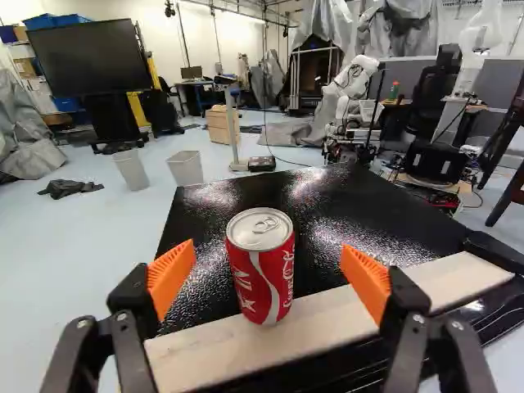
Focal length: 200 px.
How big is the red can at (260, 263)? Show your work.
Actual span ≈ 11.3 cm
Edges: (260, 208), (260, 323)
Span in the image = 323 - 208 = 115 px
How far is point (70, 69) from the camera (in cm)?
278.0
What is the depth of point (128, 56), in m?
2.756
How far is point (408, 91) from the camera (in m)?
2.675
